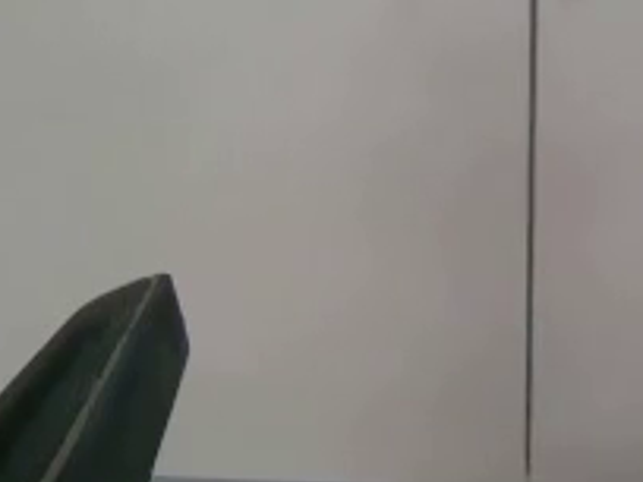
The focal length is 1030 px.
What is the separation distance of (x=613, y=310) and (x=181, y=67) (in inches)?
10.52

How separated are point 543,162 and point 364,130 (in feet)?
0.301

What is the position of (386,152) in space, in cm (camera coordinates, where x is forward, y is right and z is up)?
(53.2, 3.3, 4.5)

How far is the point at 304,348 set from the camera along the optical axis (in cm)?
63.9

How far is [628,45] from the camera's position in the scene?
0.467 m

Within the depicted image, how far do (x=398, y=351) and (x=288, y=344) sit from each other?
68 mm

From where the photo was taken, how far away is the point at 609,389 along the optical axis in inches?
24.38

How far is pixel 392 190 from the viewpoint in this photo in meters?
0.546

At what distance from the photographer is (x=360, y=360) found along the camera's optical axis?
63.7 centimetres

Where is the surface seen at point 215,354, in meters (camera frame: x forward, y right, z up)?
(0.655, -0.065, -0.071)

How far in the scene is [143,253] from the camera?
0.611 m

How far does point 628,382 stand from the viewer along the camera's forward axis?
0.612 meters

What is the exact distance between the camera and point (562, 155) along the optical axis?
513 mm

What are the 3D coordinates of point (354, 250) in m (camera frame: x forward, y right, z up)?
(0.579, 0.019, -0.005)

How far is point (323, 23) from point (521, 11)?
0.092 metres

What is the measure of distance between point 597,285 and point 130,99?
0.264 meters

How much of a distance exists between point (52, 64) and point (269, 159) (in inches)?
4.40

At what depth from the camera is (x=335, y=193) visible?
0.555 m
